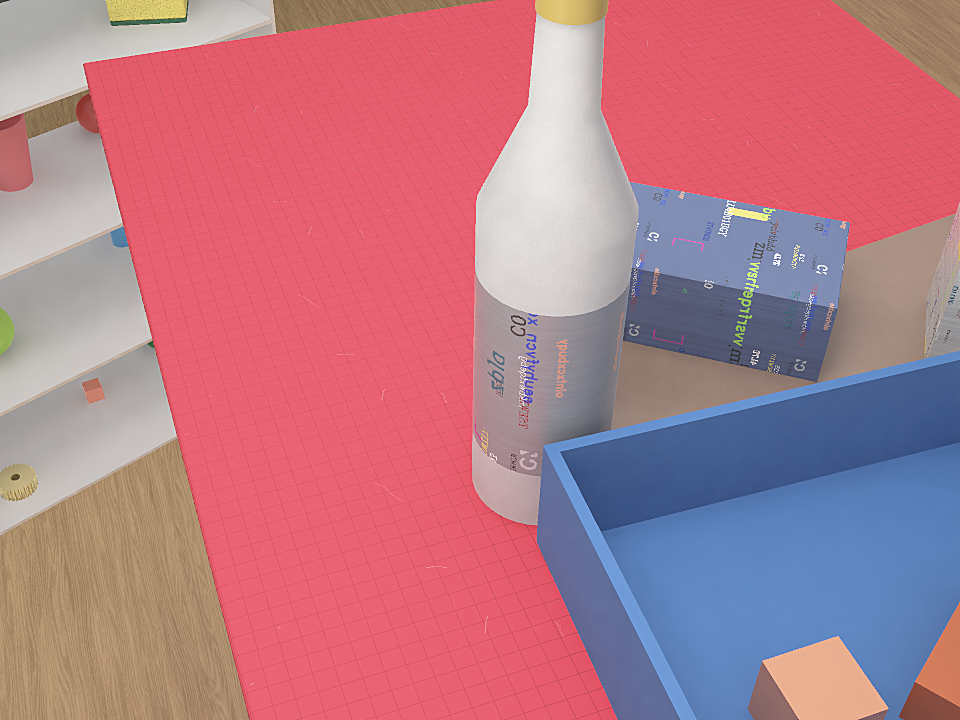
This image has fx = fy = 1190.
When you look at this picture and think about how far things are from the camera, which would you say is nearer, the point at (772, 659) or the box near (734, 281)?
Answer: The point at (772, 659), I think.
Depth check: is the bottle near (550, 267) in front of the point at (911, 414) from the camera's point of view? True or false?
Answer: true
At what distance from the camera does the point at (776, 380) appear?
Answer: Around 0.742 m.
